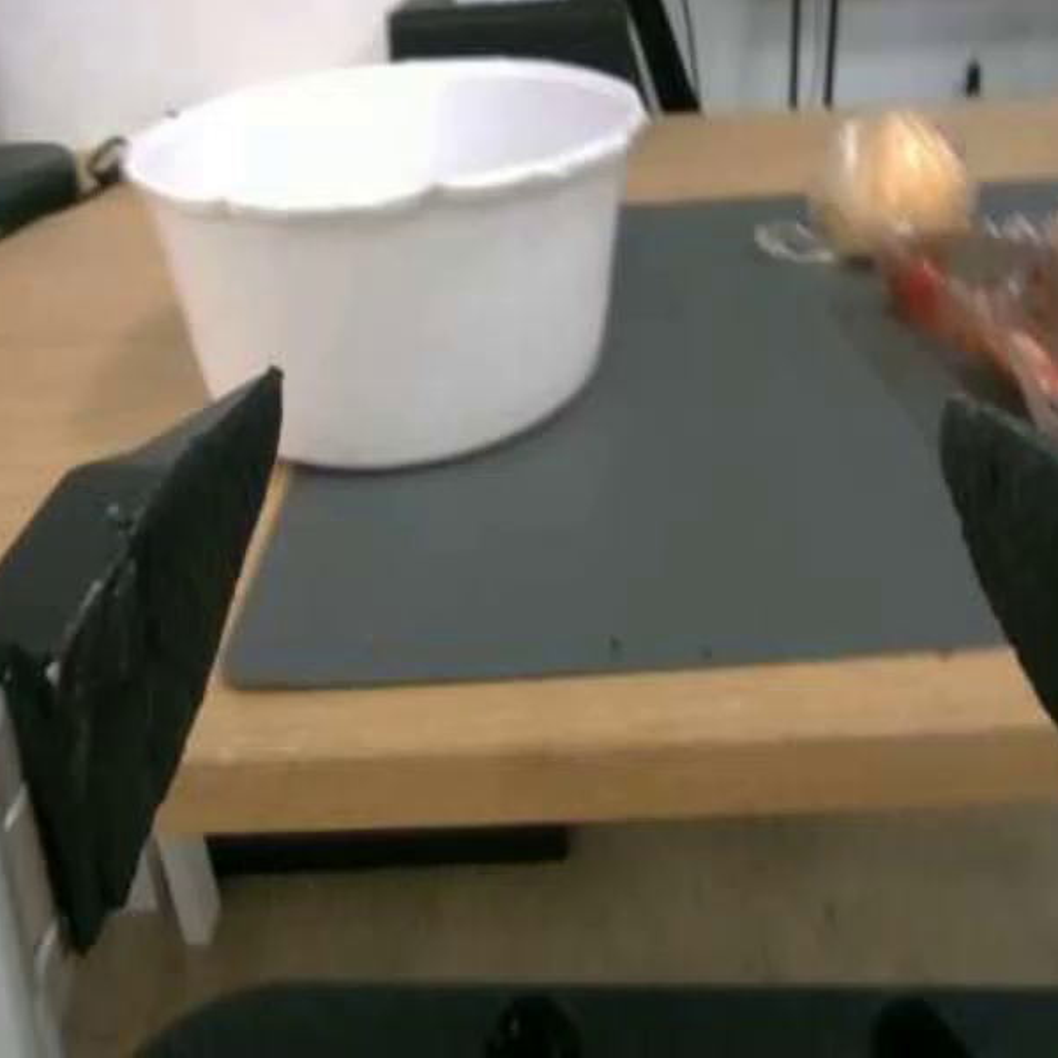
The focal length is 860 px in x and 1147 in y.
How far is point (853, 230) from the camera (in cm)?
49.1
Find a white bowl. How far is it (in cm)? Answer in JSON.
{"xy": [385, 234], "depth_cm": 31.8}
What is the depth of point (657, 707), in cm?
26.9
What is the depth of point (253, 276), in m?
0.328
